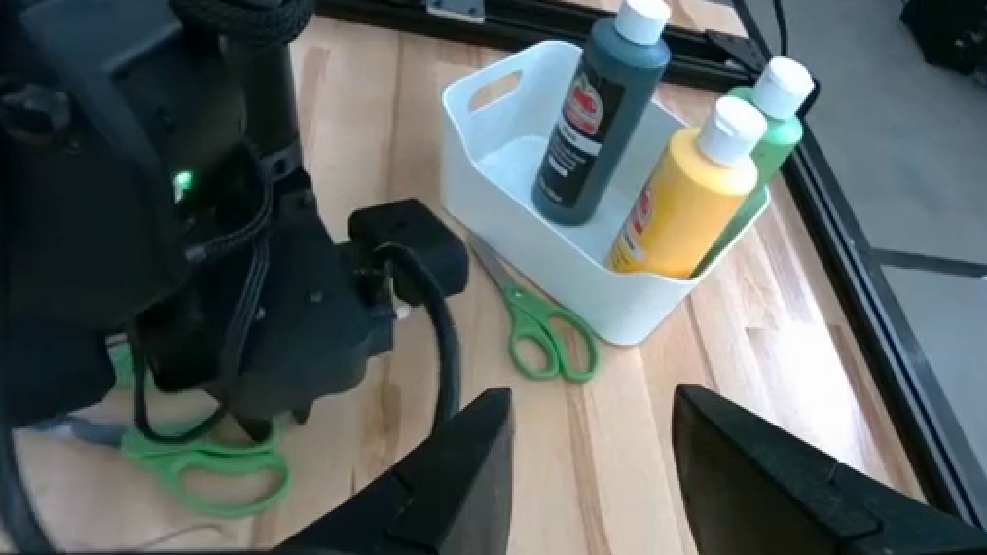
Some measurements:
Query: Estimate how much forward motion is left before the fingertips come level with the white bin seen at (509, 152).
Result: 40.2 centimeters ahead.
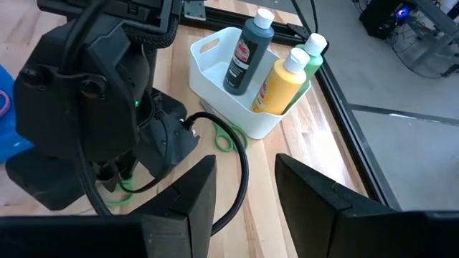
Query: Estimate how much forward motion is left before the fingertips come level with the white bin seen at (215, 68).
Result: 40.3 centimeters ahead.
